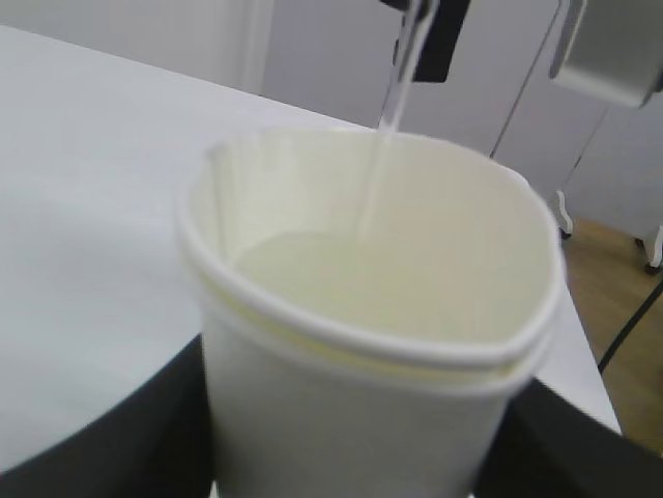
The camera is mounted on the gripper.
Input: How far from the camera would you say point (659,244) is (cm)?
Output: It's roughly 196.4 cm from the lens.
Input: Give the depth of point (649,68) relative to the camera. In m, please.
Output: Somewhere near 0.126 m.
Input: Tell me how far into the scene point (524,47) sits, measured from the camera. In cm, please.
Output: Estimated at 162.4 cm.
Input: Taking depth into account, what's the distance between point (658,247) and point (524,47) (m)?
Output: It comes to 0.957 m.
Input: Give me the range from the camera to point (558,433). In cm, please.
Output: Approximately 7.4 cm.
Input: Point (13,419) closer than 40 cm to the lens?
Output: yep
